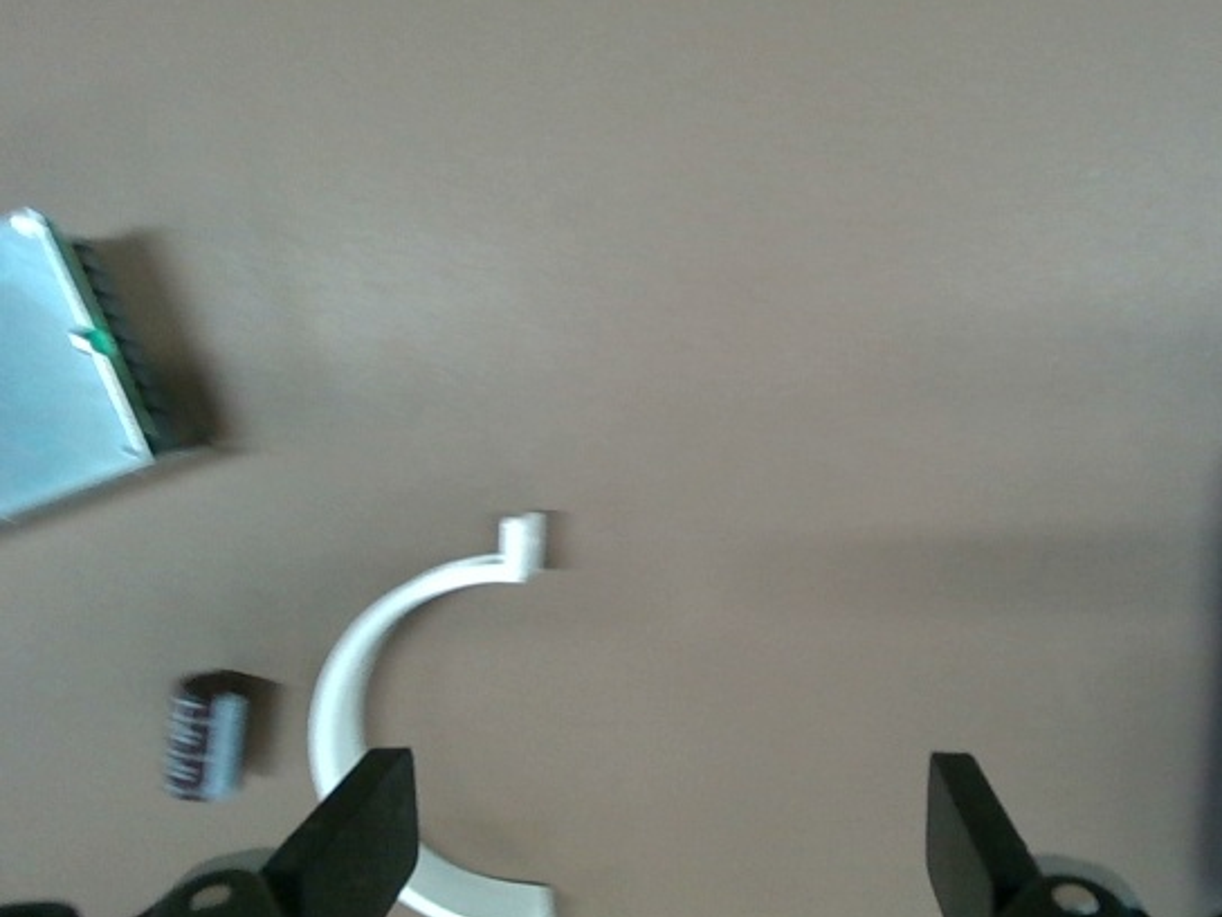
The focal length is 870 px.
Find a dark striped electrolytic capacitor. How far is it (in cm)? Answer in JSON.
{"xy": [207, 702], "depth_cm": 35.6}
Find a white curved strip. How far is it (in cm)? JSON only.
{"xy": [511, 911], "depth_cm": 37.6}
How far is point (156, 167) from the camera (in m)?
0.348
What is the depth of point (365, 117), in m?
0.341
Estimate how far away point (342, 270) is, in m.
0.351
